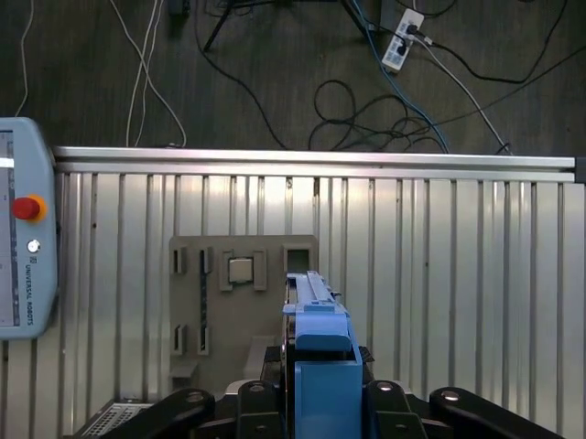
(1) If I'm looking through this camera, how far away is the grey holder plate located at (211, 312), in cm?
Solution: Around 50.9 cm
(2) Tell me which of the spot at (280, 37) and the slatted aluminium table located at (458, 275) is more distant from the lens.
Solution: The spot at (280, 37)
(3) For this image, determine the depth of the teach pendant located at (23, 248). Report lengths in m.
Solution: Around 0.478 m
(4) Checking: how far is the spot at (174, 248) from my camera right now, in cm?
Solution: Around 49.0 cm
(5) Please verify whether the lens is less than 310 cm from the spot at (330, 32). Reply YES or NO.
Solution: YES
